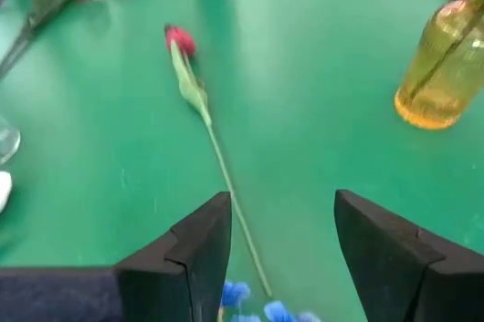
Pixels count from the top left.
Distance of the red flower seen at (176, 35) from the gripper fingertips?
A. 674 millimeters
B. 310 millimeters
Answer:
B. 310 millimeters
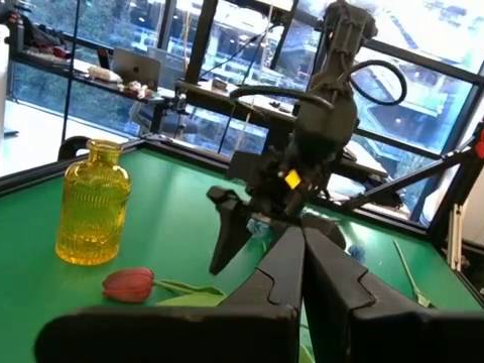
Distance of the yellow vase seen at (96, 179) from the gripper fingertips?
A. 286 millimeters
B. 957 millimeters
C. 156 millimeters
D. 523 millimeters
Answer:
A. 286 millimeters
